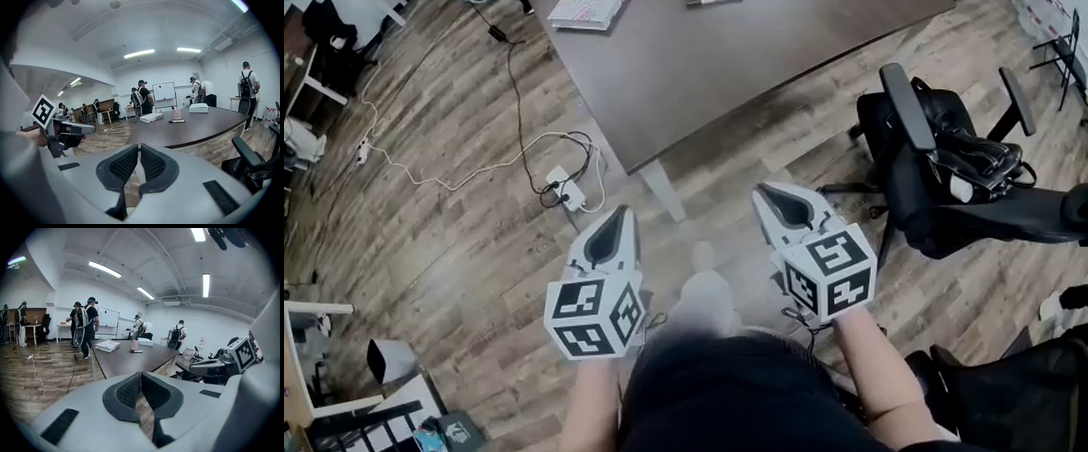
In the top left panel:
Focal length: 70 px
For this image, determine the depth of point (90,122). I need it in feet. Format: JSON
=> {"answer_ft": 14.2}
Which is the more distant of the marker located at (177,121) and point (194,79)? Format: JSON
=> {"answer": "point (194,79)"}
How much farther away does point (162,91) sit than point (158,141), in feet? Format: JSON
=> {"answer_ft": 10.2}
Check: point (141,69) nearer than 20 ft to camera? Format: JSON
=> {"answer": true}
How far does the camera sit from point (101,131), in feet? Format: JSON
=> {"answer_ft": 8.6}
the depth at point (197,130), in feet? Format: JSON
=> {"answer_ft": 1.1}
